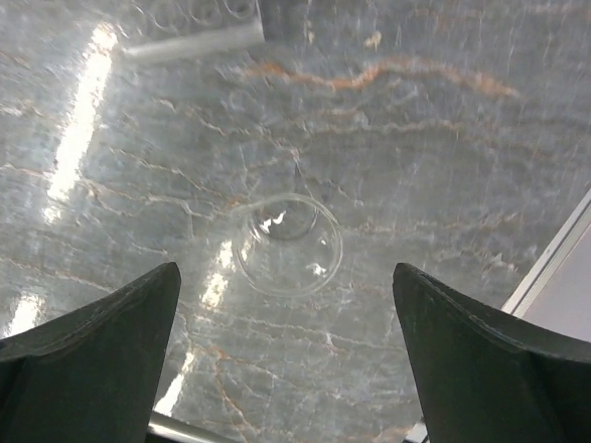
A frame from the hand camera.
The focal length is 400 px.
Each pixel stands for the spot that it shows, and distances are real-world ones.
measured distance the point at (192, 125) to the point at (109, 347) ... 0.182 meters.
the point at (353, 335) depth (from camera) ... 0.301 meters.
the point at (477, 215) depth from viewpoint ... 0.276 meters.
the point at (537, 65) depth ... 0.246 meters.
